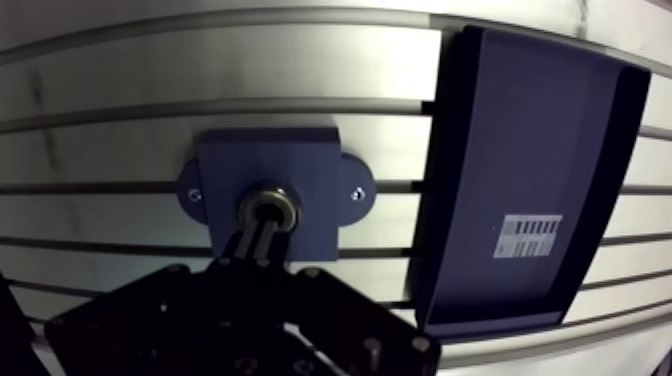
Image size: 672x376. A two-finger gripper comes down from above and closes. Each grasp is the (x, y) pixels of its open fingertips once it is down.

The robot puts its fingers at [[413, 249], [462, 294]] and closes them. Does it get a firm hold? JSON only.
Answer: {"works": false, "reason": "off_balance"}

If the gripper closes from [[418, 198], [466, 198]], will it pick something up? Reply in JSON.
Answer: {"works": true}

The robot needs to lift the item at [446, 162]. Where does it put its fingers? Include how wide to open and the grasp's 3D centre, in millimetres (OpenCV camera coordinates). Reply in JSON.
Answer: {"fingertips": [[420, 183], [465, 191]], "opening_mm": 29, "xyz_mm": [66, -6, 220]}

